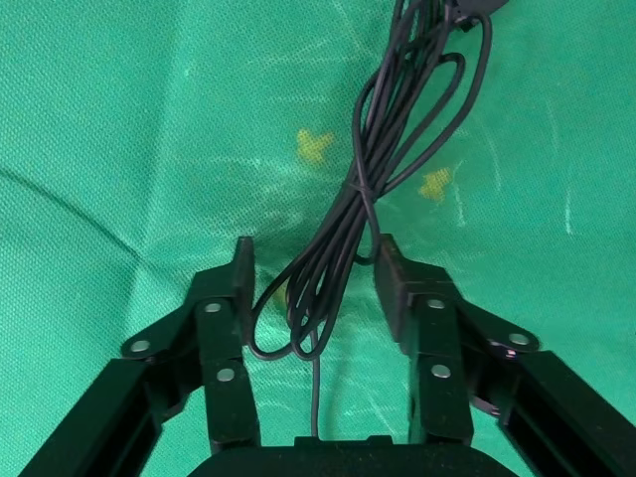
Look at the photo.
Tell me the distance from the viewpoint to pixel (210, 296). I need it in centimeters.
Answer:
12.0cm.
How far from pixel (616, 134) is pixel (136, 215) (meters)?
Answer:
0.210m.
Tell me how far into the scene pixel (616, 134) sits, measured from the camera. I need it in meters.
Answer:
0.203m.
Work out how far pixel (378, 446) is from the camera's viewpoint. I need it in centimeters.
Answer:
7.3cm.
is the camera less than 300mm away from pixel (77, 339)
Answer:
Yes.
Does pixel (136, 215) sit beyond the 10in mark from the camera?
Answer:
No.
